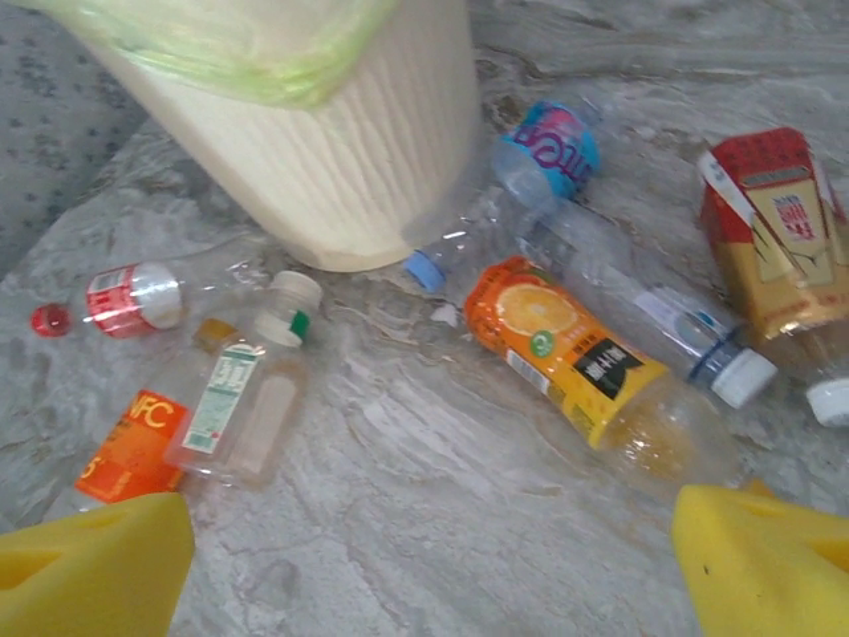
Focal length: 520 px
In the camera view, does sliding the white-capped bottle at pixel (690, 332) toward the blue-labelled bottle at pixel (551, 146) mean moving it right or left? Left
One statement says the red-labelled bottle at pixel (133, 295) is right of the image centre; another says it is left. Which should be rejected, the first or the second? The first
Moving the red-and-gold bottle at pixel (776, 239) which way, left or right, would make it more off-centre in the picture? Right
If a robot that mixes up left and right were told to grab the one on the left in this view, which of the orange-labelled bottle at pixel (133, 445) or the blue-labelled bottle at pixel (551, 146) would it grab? The blue-labelled bottle
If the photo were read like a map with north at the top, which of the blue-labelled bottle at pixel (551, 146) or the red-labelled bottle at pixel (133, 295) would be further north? The blue-labelled bottle
